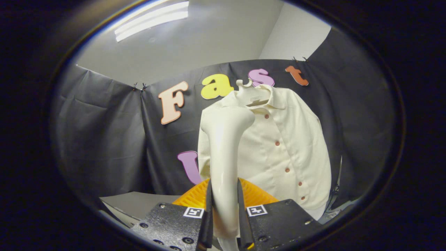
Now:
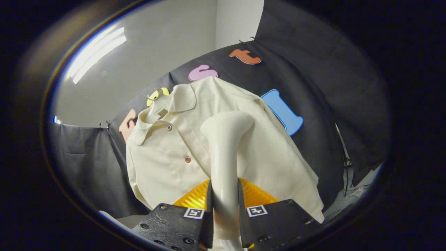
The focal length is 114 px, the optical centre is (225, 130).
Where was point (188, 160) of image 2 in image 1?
[278, 142]
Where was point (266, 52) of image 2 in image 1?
[312, 76]
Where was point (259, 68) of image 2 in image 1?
[304, 90]
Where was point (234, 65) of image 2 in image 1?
[285, 79]
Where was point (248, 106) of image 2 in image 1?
[314, 123]
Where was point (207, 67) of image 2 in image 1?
[266, 73]
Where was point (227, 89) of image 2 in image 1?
[302, 103]
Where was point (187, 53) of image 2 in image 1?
[237, 49]
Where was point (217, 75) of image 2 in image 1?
[273, 83]
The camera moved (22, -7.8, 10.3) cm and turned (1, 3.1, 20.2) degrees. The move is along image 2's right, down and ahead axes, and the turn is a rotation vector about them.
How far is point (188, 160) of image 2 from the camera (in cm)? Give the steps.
Same point in image 1: (278, 142)
Lens distortion: too large to triangulate
Depth by eye ≈ 21.6 cm
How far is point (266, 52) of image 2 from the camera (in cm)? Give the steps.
Same point in image 1: (312, 76)
Lens distortion: too large to triangulate
Depth by eye ≈ 69.6 cm
